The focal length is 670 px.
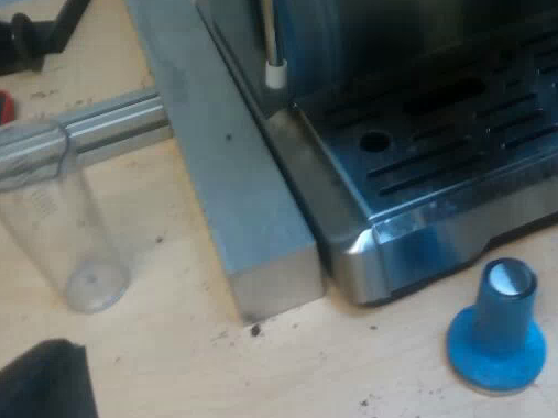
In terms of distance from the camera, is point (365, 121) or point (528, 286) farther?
point (365, 121)

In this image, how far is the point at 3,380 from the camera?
0.100 m

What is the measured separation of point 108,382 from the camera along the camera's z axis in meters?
0.374

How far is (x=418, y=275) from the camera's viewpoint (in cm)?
37.0

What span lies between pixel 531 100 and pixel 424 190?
0.099 metres

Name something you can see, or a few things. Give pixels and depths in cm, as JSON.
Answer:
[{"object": "blue tamper", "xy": [498, 329], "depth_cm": 31.8}, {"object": "espresso machine", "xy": [406, 11], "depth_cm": 41.8}]

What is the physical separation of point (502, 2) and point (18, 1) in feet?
1.517

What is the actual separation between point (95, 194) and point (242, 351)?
0.584 ft

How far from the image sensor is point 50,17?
0.634 meters

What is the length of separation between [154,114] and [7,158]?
14.9cm

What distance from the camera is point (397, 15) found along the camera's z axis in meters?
0.418

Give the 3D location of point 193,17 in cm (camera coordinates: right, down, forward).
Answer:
(-6.7, -15.0, 53.0)

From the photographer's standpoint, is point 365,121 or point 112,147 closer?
point 365,121

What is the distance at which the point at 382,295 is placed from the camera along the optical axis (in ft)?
1.206

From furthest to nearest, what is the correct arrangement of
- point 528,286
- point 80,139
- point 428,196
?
point 80,139, point 428,196, point 528,286

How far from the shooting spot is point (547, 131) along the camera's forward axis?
1.257ft

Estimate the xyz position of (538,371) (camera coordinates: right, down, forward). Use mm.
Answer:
(130, 82, 331)

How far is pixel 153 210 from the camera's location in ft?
1.513
